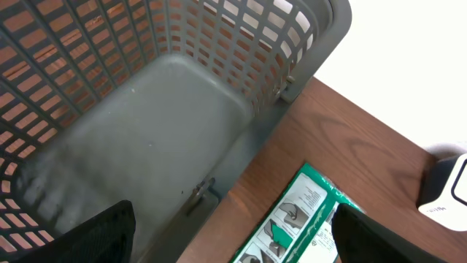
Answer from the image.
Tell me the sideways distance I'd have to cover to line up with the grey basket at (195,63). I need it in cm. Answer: Something like 8.5 cm to the left.
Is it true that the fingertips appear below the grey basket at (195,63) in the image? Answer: Yes.
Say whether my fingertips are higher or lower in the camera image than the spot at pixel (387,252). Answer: In the camera image, the fingertips appear higher than the spot at pixel (387,252).
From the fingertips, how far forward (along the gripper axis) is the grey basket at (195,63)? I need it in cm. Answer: That'd be 43.7 cm.
